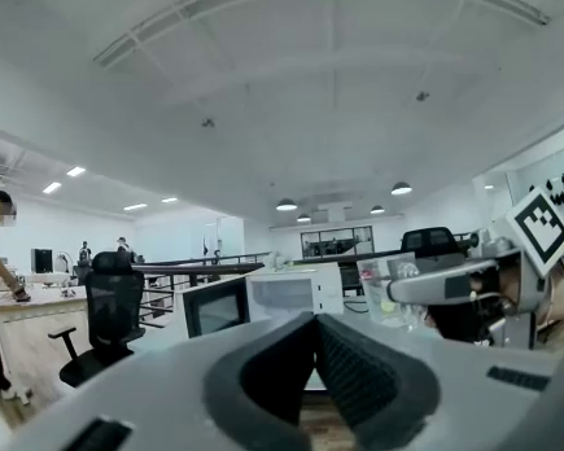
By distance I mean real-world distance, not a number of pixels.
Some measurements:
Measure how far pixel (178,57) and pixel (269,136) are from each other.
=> approx. 228cm
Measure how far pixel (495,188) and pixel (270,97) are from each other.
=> approx. 615cm
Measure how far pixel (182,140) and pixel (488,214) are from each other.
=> approx. 688cm
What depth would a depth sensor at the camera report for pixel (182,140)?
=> approx. 332cm
